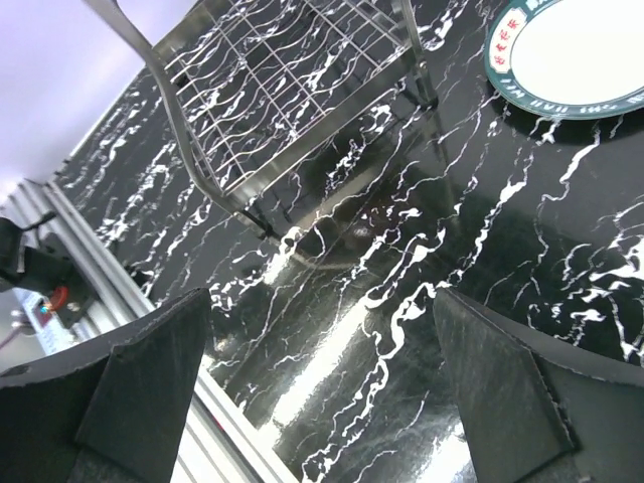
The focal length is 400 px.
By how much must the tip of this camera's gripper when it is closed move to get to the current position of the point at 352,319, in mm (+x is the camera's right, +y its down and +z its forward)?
(30, 58, 267)

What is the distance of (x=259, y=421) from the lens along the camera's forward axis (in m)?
0.418

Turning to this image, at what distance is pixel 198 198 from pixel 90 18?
0.461 meters

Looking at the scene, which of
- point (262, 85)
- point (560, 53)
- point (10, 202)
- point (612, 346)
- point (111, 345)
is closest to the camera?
point (111, 345)

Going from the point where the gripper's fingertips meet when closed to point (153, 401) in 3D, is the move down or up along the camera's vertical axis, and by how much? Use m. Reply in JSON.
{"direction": "down", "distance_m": 0.020}

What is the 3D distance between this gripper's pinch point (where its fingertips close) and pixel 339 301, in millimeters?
284

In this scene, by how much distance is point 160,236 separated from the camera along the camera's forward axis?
57.8cm

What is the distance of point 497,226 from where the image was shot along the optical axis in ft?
1.282

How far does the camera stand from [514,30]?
1.465ft

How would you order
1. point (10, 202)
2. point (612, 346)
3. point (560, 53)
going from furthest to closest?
point (10, 202), point (560, 53), point (612, 346)

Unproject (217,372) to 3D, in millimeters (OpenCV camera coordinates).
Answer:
(-126, 148, 459)

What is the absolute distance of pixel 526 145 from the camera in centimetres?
40.8

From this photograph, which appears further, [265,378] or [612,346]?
[265,378]

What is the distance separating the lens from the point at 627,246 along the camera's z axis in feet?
1.116

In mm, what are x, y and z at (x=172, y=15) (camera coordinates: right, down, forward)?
(-320, -480, 813)

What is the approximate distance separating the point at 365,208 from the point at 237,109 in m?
0.291

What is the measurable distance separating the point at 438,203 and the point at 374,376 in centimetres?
19.2

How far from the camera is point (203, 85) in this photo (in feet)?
2.186

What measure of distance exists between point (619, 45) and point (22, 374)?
53.3cm

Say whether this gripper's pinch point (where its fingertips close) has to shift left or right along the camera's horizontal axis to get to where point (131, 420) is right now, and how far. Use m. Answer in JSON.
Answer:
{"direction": "left", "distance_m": 0.042}

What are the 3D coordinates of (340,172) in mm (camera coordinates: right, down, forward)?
(18, -91, 490)

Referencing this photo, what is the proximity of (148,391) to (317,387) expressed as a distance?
0.331m

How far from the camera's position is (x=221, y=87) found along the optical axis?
0.643m

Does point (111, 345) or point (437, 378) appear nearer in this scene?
point (111, 345)

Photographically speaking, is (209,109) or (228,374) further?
(209,109)

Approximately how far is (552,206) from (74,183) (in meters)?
0.767

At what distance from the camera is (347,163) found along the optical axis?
1.608 ft
